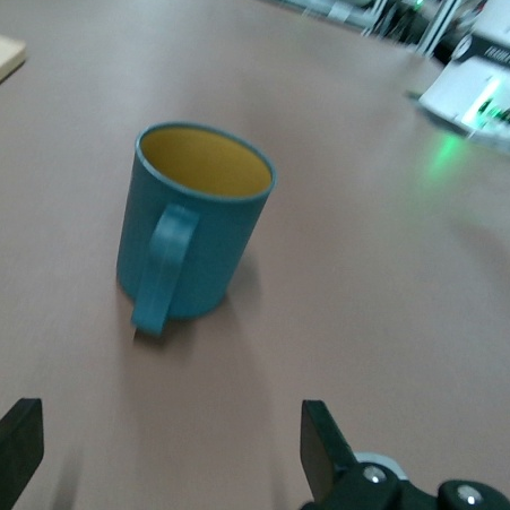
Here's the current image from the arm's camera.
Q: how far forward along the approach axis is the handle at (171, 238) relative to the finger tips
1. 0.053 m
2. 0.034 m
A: 1
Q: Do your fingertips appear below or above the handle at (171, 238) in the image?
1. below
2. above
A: 1
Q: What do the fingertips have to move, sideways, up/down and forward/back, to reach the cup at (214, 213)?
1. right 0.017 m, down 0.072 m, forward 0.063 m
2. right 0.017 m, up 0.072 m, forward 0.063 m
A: 2
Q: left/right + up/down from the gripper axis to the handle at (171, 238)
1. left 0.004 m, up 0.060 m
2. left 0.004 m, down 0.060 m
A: 1
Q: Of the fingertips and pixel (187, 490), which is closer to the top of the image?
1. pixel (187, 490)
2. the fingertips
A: 2
